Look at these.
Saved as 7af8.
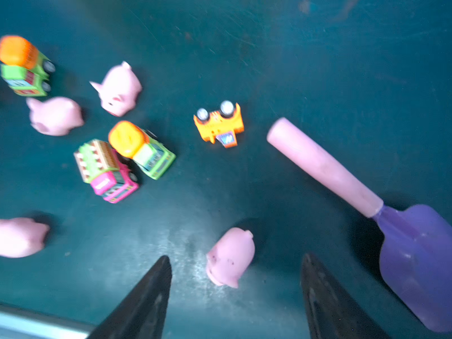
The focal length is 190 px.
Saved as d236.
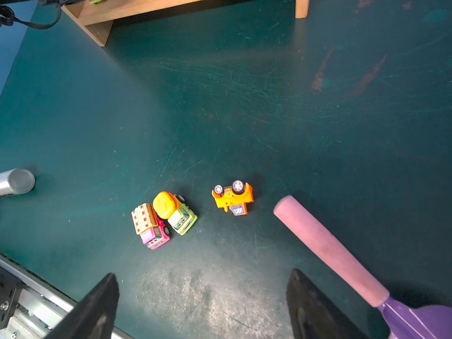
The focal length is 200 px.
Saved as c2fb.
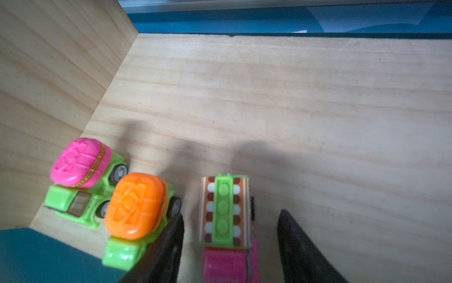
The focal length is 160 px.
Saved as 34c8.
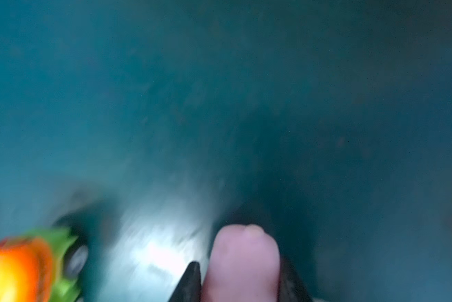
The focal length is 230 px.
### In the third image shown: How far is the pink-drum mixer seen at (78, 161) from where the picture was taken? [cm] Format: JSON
{"result_cm": 9.5}

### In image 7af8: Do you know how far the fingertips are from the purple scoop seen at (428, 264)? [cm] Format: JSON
{"result_cm": 15.5}

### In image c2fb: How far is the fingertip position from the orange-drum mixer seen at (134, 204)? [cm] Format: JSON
{"result_cm": 5.0}

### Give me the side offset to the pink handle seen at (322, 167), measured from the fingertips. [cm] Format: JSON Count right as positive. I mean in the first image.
{"right_cm": 7.6}

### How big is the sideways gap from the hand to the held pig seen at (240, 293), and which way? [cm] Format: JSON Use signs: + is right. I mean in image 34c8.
{"right_cm": 0.3}

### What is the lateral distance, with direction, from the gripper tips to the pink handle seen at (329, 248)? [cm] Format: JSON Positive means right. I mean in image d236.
{"right_cm": 11.9}

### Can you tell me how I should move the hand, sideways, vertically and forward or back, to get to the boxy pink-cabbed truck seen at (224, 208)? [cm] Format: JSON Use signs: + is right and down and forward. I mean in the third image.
{"right_cm": 0.0, "down_cm": -2.3, "forward_cm": -1.1}

